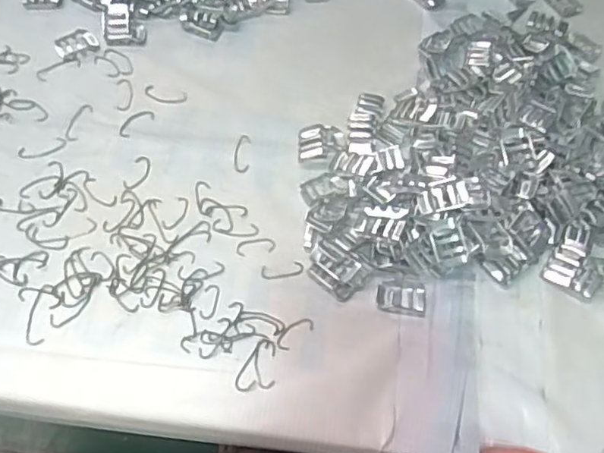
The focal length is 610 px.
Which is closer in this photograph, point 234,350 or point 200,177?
point 234,350

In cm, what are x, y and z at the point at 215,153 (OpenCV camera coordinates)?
(-7.6, -6.4, 52.9)

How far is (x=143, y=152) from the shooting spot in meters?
0.524

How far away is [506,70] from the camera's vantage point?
58.3cm

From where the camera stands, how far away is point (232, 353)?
442 millimetres

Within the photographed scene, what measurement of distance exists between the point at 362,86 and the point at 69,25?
0.292 meters

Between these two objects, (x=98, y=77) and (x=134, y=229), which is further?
(x=98, y=77)

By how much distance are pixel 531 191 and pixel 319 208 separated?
175 mm

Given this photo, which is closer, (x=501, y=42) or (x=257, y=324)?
(x=257, y=324)

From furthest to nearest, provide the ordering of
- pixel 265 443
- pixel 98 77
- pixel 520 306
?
pixel 98 77 > pixel 520 306 > pixel 265 443

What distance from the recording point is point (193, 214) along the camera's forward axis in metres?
0.500

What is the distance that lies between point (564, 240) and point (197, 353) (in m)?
0.305

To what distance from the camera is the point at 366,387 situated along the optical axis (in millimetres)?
434

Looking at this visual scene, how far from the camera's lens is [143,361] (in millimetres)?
436

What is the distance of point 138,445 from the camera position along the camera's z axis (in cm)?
114.7

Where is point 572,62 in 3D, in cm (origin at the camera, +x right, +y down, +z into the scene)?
(25.8, -15.6, 59.9)

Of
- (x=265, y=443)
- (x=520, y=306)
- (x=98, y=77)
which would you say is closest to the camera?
(x=265, y=443)

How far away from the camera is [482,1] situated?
645 mm

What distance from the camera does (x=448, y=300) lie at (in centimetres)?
47.7

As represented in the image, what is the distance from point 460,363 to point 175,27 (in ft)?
1.349

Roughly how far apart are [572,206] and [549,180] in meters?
0.028

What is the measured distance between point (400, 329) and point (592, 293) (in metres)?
0.155

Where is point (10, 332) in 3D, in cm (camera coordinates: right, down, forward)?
(-21.6, 7.9, 43.6)
